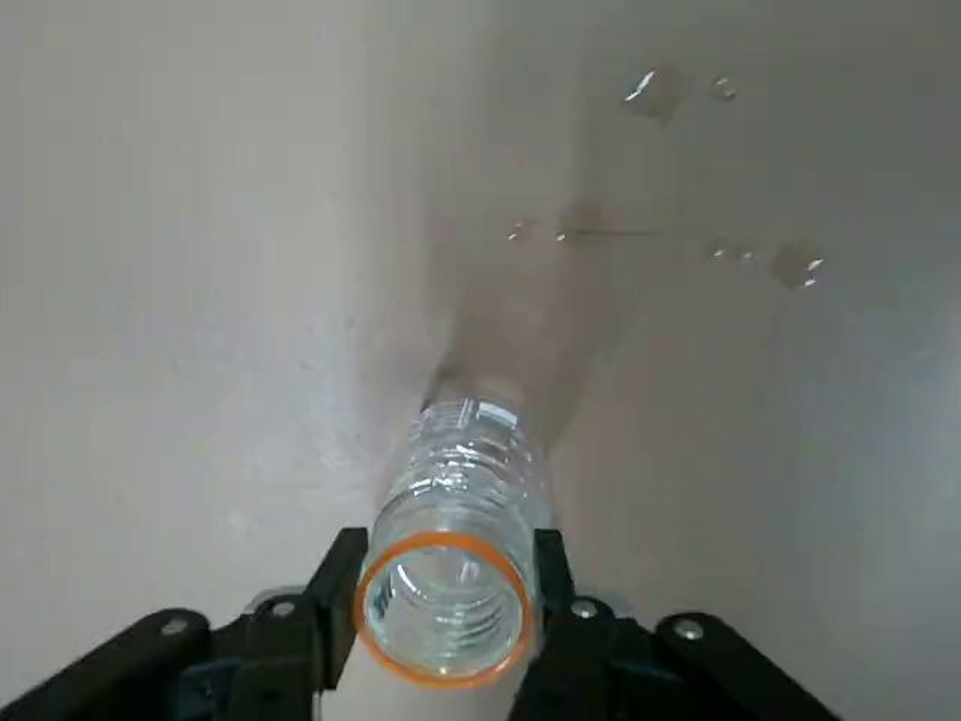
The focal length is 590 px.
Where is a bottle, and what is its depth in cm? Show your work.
Location: (445, 601)
Edge pixels: (372, 529), (531, 548)
Apparent size = sqrt((531 - 372)**2 + (548 - 529)**2) = 160 px
Actual size ~ 4.0 cm
Depth = focal length * actual size / apparent size = 590 * 4.0 / 160 = 14.8 cm
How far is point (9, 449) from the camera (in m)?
0.241
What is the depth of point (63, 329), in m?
0.229
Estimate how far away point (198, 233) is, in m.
0.219
